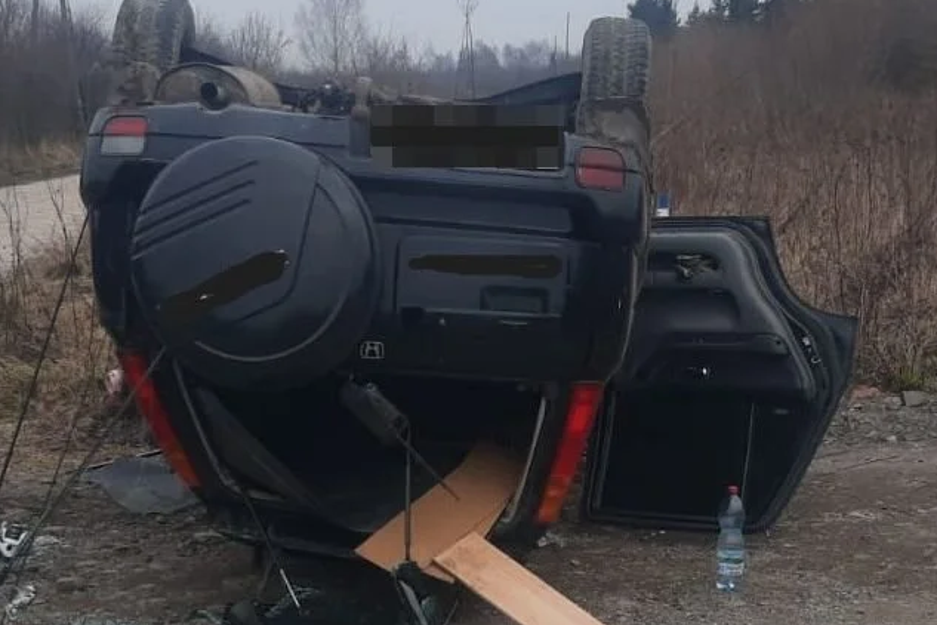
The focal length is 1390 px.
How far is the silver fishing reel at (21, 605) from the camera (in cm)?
485.9
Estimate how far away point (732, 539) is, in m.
5.129
